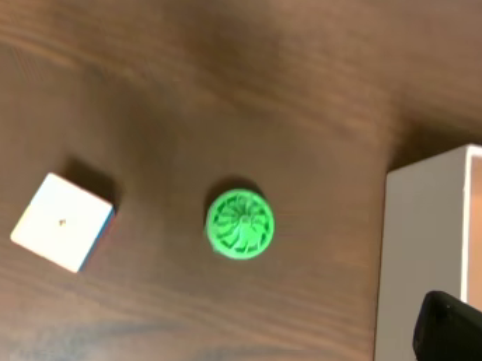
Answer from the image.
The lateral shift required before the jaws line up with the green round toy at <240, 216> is 37 mm to the right.
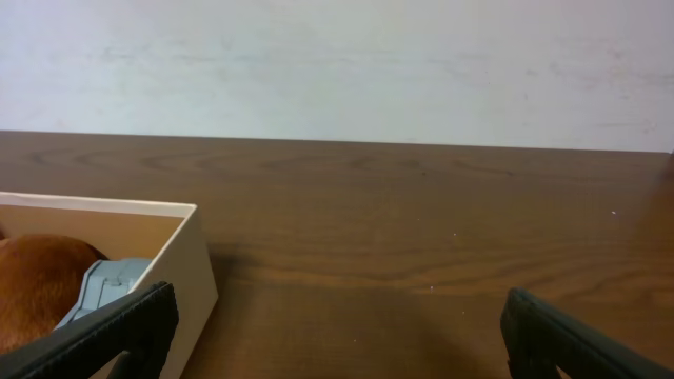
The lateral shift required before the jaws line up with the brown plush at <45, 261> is 200 mm to the left.
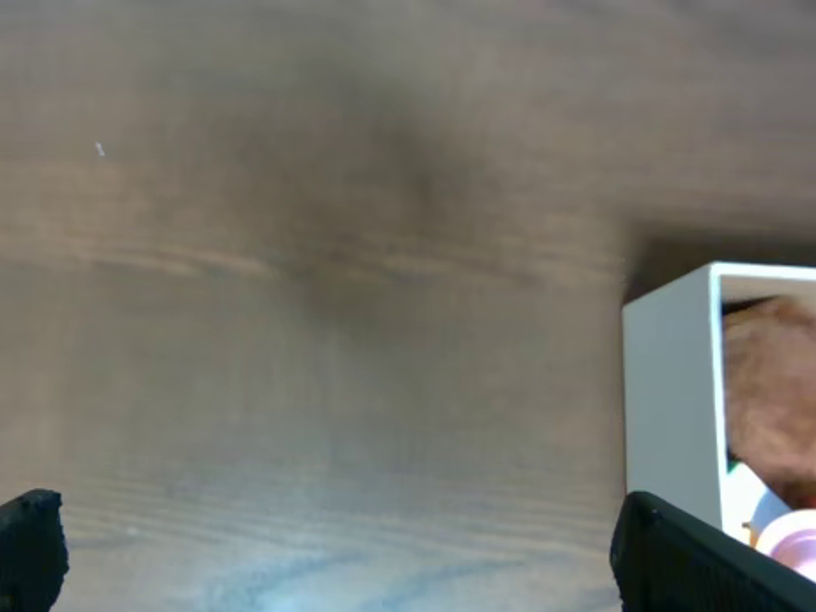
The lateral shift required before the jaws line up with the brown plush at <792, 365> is 247 mm to the right.
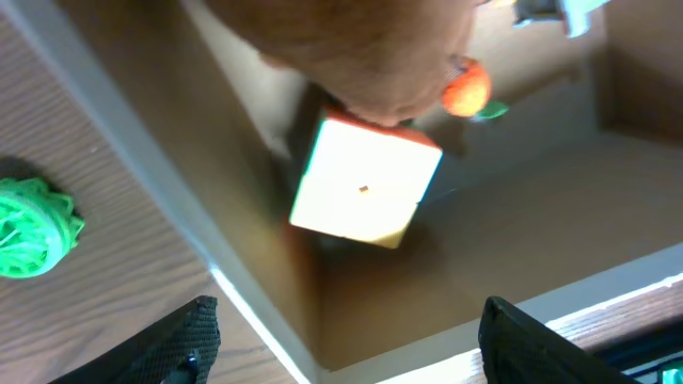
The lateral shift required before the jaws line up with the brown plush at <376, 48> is 10 mm to the right.
